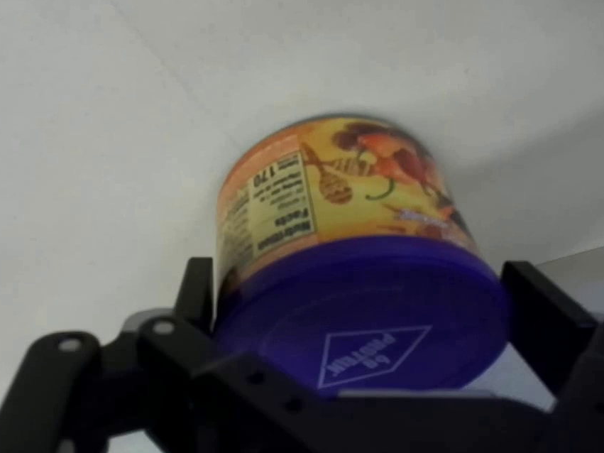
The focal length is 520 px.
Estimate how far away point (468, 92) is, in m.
0.168
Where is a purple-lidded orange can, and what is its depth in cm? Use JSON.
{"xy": [359, 256], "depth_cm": 12.9}
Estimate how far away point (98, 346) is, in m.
0.108
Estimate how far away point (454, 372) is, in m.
0.160
